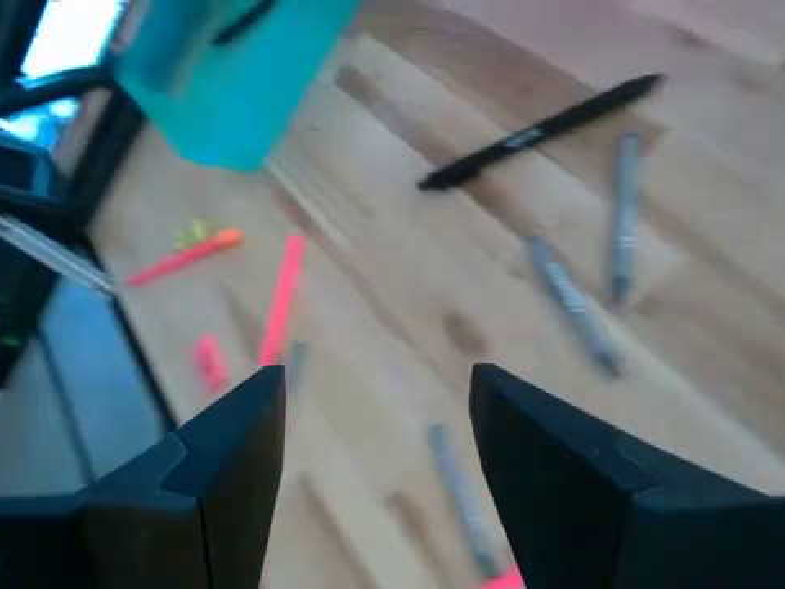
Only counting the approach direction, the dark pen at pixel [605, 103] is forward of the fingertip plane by 20.7 cm.
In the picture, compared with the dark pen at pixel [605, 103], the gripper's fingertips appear lower.
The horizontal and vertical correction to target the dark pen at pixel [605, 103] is 13.5 cm to the right and 5.3 cm up.
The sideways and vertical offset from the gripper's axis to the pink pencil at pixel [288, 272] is 4.8 cm to the left and 7.5 cm down.
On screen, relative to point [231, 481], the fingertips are higher.
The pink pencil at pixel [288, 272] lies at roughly 42.1 cm from the camera.
